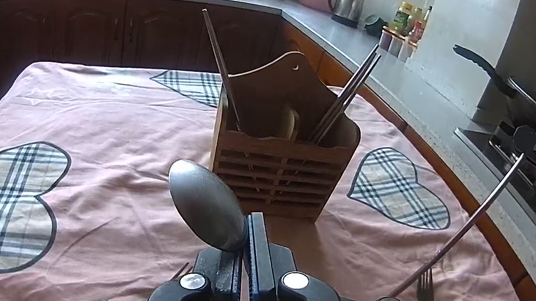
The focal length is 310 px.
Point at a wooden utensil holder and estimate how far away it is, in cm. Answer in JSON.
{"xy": [280, 171], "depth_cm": 31.7}
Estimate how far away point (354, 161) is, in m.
0.50
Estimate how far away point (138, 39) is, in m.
1.29
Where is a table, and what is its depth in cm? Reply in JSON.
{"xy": [466, 289], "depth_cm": 29.0}
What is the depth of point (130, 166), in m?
0.38
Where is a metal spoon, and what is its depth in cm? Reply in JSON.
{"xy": [206, 206], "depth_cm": 9.2}
